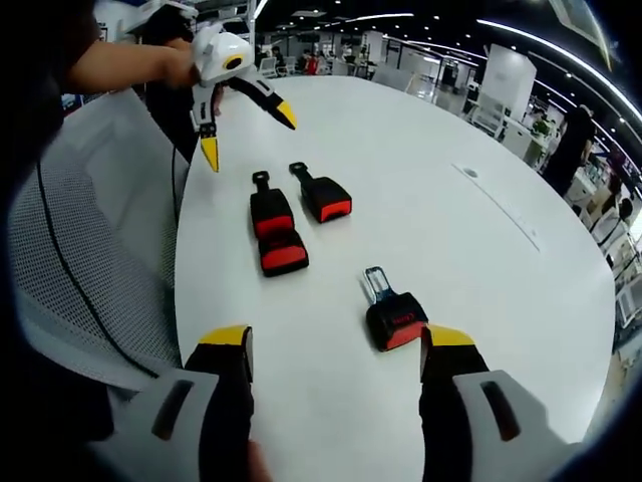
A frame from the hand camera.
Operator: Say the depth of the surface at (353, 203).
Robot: 32.8 cm
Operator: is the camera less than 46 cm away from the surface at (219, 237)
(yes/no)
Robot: yes
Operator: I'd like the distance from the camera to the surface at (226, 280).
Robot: 22.4 cm
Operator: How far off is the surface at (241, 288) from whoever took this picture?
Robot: 22.0 cm
